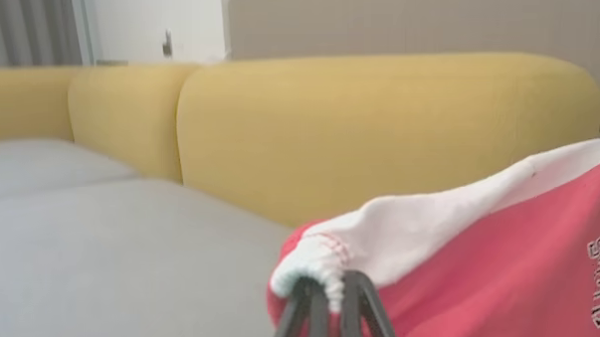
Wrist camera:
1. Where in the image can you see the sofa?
(112, 315)
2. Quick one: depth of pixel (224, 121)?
Looks like 130cm.
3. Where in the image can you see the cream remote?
I can't answer that: there isn't a cream remote in the photo.
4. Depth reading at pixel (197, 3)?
Around 197cm.
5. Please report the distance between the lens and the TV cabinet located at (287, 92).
The camera can't see the TV cabinet from here.
